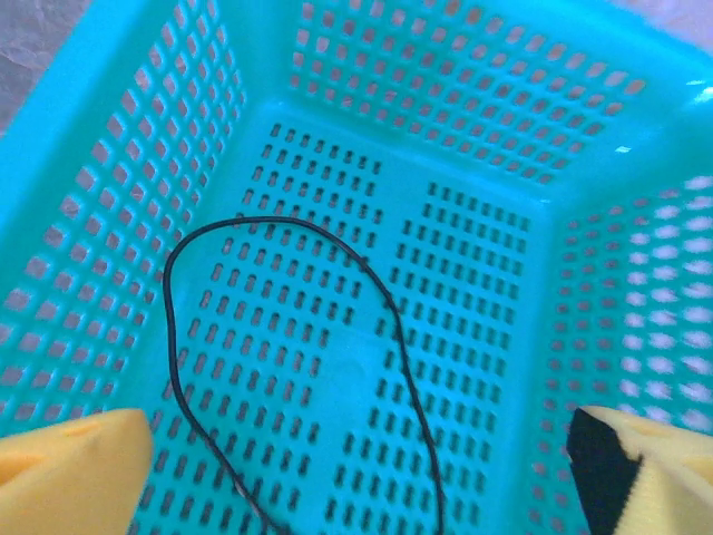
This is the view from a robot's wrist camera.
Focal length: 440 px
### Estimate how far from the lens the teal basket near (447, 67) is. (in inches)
About 8.8 inches

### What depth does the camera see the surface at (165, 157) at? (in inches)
About 7.1 inches

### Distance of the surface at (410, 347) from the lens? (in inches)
About 9.2 inches

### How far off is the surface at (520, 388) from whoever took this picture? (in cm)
About 24.0 centimeters

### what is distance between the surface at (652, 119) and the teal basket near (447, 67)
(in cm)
About 10.3 centimeters

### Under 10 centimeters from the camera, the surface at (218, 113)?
No

